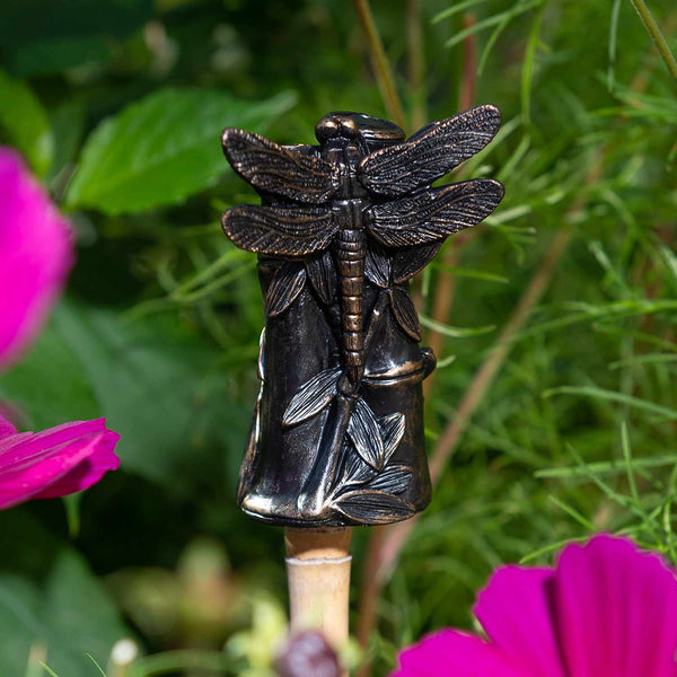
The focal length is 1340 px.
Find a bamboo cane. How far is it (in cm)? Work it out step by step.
Position in the image: (319, 581)
Opposite edges: (314, 529), (335, 649)
Apparent span = sqrt((335 - 314)^2 + (649 - 529)^2) = 122 px
Actual span ≈ 2.3 cm
Distance from the camera = focal length * actual span / apparent span = 1340 * 2.3 / 122 = 25.3 cm
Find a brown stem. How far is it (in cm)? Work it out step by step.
Position in the image: (471, 401)
Opposite edges: (362, 676), (674, 17)
Apparent span = sqrt((674 - 362)^2 + (676 - 17)^2) = 729 px
Actual span ≈ 19.3 cm
Distance from the camera = focal length * actual span / apparent span = 1340 * 19.3 / 729 = 35.5 cm
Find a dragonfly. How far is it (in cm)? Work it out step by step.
Position in the image: (360, 203)
Opposite edges: (231, 239), (493, 135)
Apparent span = sqrt((493 - 231)^2 + (239 - 135)^2) = 282 px
Actual span ≈ 5.3 cm
Distance from the camera = focal length * actual span / apparent span = 1340 * 5.3 / 282 = 25.2 cm
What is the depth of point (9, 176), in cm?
14.6
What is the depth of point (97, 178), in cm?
34.7
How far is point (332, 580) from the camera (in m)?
0.25
